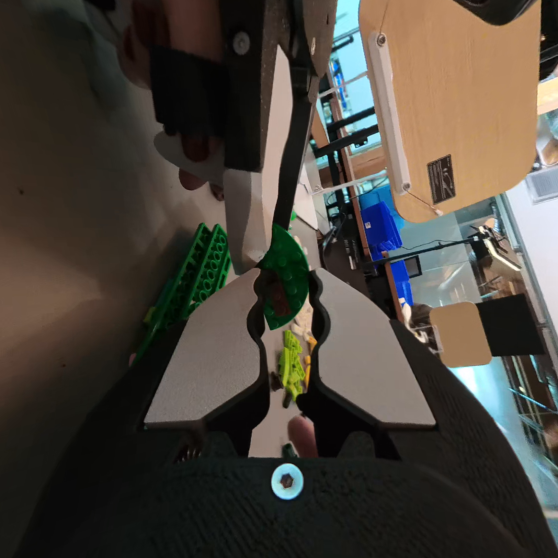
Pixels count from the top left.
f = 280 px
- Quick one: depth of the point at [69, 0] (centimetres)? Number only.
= 13.7
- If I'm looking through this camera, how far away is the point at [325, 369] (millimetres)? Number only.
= 75
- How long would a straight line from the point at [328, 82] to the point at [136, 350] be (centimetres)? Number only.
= 241.8
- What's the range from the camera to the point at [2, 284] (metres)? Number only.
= 0.085
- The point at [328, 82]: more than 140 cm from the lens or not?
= Yep.
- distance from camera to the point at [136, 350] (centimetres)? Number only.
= 11.9
